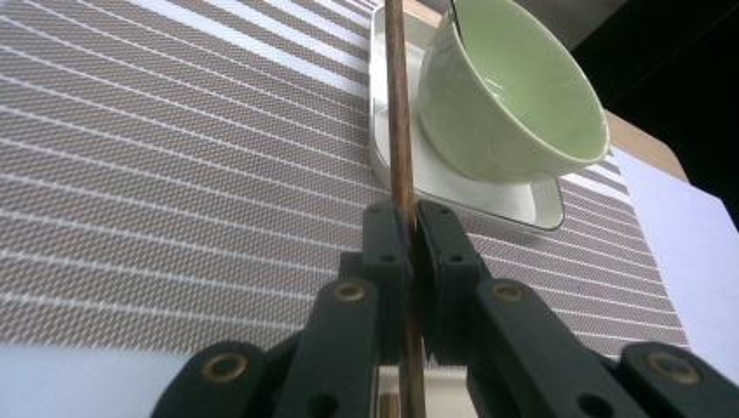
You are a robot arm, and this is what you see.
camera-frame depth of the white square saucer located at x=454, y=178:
0.24 meters.
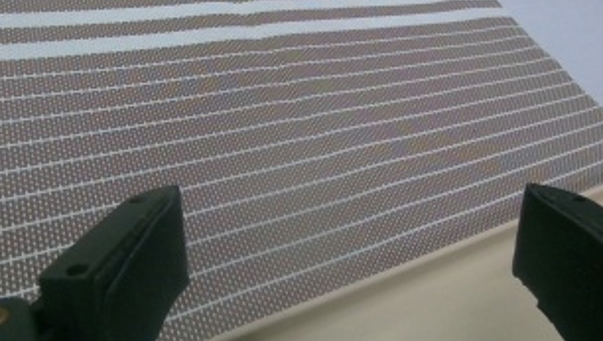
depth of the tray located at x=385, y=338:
0.16 meters.
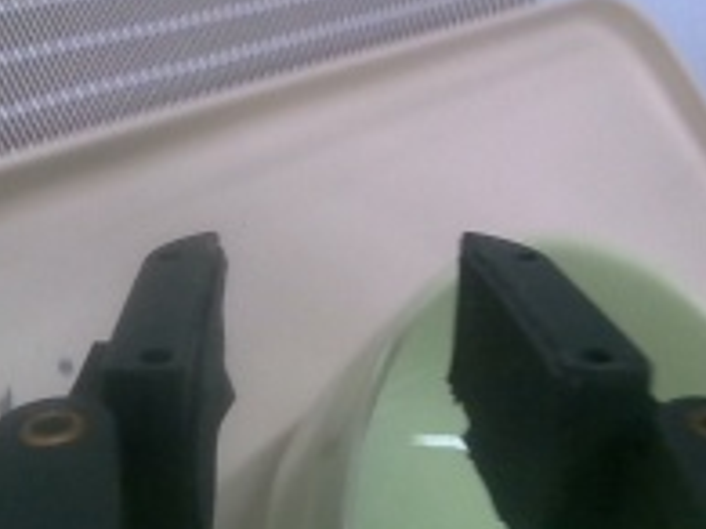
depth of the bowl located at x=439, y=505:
0.18 meters.
